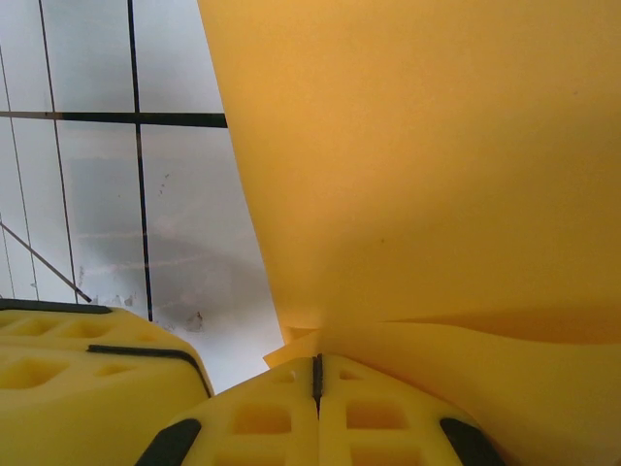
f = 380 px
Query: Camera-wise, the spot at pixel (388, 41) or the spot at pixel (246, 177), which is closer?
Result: That's the spot at pixel (388, 41).
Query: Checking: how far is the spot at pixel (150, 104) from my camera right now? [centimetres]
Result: Estimated at 13.3 centimeters.
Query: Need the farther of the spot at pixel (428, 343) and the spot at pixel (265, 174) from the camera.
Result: The spot at pixel (265, 174).
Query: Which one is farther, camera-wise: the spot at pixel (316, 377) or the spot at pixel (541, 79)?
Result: the spot at pixel (316, 377)
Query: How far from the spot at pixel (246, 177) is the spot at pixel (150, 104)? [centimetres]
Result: About 5.7 centimeters.
